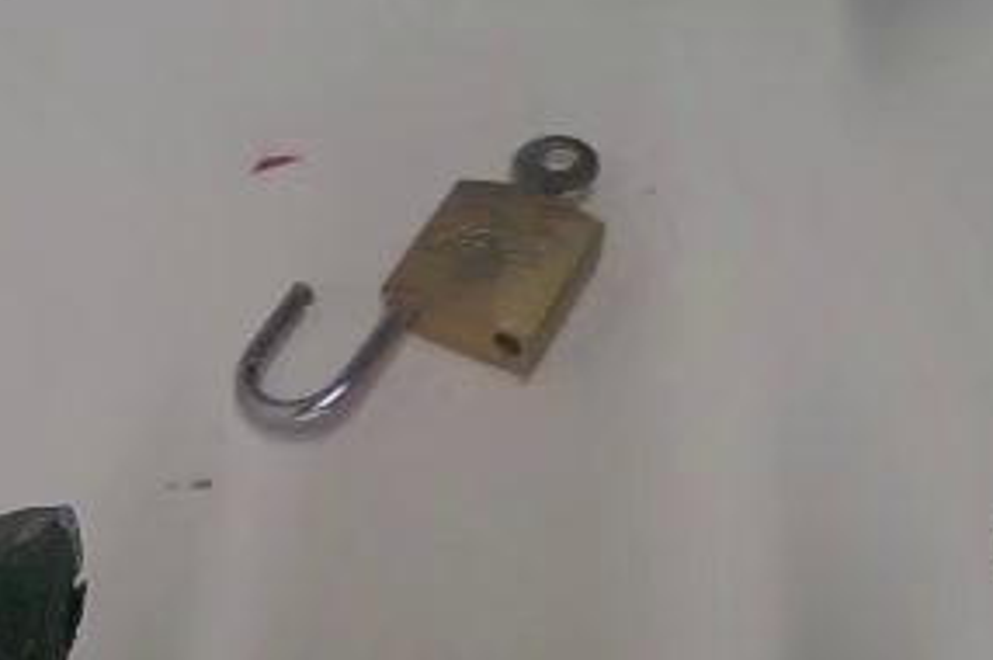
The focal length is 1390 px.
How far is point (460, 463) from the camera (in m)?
0.178
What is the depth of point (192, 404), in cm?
18.6
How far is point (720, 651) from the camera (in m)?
0.162
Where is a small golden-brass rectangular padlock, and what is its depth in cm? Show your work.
Position in the image: (491, 276)
Edge pixels: (425, 227), (569, 312)
Size in pixels = √((569 - 425)² + (312 - 227)²) = 167 px
Physical size ≈ 2.4 cm
Distance from the camera = focal length · physical size / size in pixels = 1390 · 2.4 / 167 = 20.0 cm
